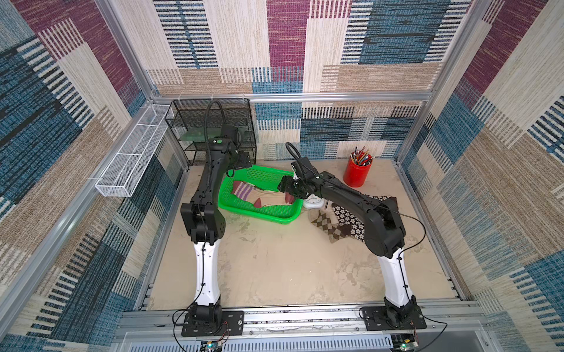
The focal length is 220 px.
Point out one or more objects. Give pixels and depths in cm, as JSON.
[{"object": "red pencil cup", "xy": [356, 170], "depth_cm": 103.6}]
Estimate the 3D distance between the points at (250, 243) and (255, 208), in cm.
16.6
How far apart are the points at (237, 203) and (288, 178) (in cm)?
33.2
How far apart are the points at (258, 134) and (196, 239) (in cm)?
65.9
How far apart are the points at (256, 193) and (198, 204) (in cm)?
47.7
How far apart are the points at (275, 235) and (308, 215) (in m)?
0.174
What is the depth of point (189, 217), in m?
0.584
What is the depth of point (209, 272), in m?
0.633
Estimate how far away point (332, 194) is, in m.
0.663
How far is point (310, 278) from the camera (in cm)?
85.3
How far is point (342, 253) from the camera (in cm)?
89.8
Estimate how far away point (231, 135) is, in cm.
76.4
